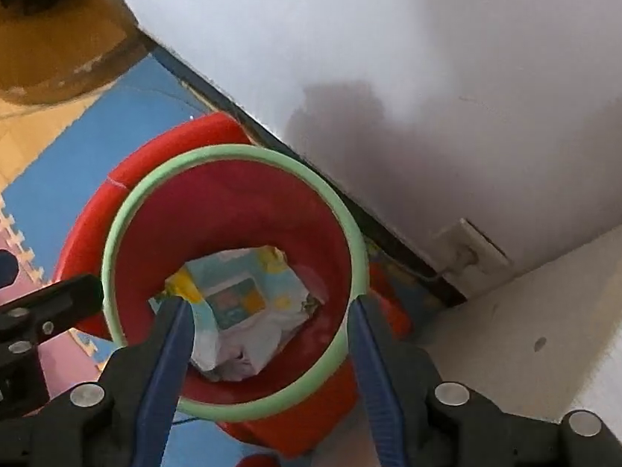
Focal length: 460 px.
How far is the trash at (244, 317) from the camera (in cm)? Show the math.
True span ≈ 14.9 cm
Opposite edges: (199, 258), (274, 356)
Span in pixels = √((274 - 199)² + (356 - 258)²) = 123 px
Distance = focal length × true span / span in pixels = 460 × 14.9 / 123 = 55.7 cm
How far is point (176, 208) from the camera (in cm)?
47.6
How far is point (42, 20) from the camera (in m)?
1.037
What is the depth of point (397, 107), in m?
0.438
